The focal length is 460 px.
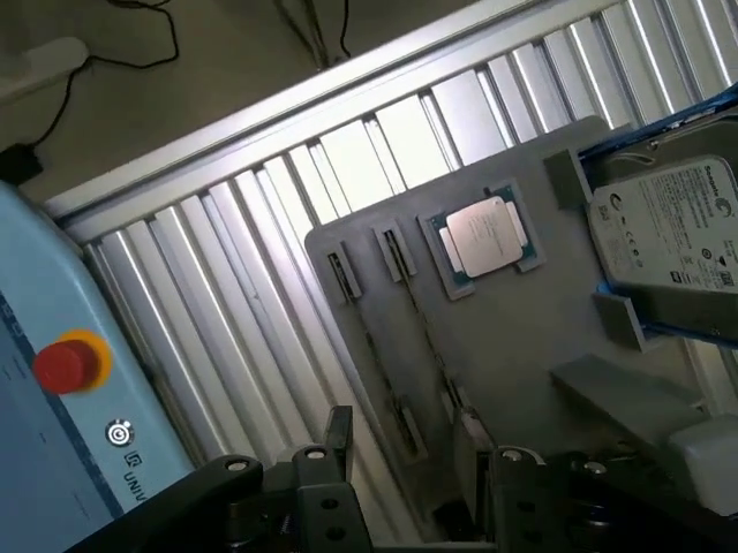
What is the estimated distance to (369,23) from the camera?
1045 mm

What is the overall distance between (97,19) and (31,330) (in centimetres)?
118.2

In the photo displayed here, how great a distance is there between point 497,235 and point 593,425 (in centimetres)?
14.4

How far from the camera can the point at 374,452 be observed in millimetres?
312

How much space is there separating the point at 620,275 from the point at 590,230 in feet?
0.110

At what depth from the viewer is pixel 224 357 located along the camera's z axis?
0.307 m

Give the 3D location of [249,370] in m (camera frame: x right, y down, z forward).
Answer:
(-0.080, 0.060, 0.307)

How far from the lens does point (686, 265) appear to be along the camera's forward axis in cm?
21.1

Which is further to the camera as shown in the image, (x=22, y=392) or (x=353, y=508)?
(x=22, y=392)

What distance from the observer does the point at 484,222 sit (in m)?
0.278

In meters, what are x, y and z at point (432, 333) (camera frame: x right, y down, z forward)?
(0.042, 0.034, 0.297)

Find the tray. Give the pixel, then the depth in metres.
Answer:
[519, 334], 0.297 metres

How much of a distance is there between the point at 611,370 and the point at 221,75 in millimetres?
1130

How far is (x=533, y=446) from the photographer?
30.1cm

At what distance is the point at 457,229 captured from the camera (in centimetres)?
27.8

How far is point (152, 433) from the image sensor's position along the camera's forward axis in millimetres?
270

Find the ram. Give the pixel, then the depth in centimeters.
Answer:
(426, 334), 29.6 centimeters

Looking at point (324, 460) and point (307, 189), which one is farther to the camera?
point (307, 189)
